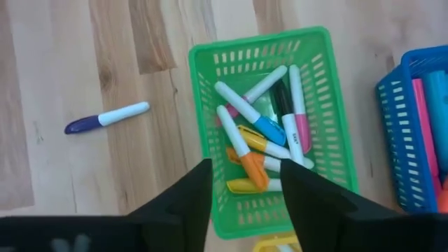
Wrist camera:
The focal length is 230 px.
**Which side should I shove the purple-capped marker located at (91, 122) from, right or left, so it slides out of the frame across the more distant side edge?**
left

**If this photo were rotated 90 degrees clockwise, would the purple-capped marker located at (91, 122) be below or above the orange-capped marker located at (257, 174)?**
above

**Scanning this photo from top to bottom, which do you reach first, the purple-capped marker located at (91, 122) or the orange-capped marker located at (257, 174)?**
the purple-capped marker

